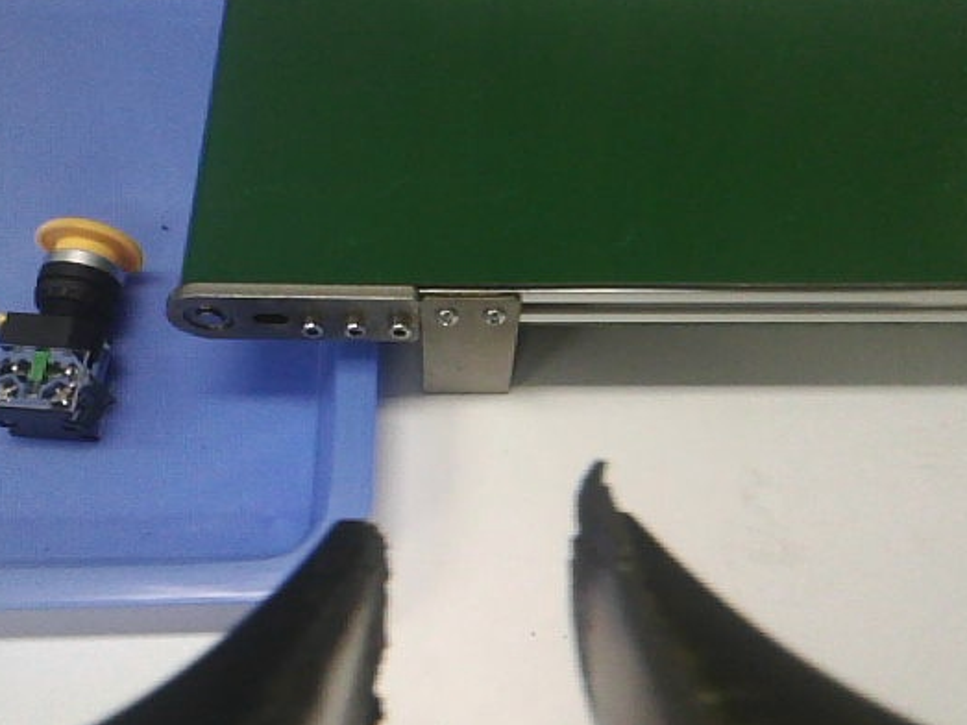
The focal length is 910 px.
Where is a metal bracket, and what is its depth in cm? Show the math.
Pixel: (468, 330)
Endpoints: (424, 342), (516, 342)
Apparent size = 516 - 424 = 92 px
True size ≈ 3.2 cm
Distance from the camera = focal length × true size / apparent size = 910 × 3.2 / 92 = 31.7 cm
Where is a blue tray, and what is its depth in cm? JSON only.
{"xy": [48, 82], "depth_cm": 41.4}
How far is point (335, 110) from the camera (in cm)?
32.5
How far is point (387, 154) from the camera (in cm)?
31.7
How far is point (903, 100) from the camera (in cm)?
33.2
